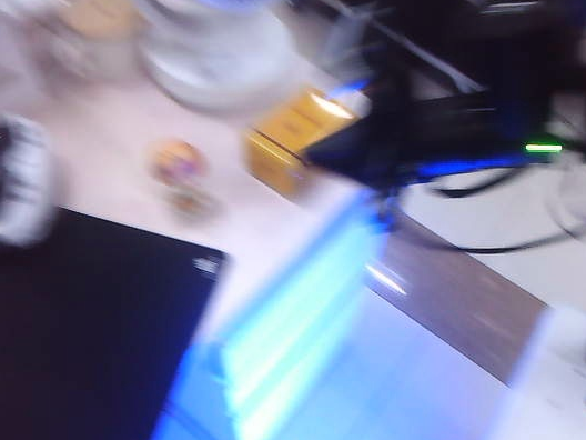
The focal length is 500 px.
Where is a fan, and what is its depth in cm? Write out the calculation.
Pixel: (216, 48)
Endpoints: (141, 49), (293, 49)
Size in pixels = 293 − 141 = 152 px
True size ≈ 21.4 cm
Distance = focal length × true size / size in pixels = 500 × 21.4 / 152 = 70.4 cm
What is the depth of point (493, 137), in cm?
34.3
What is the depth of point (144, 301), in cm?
54.9
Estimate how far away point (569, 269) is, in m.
1.550
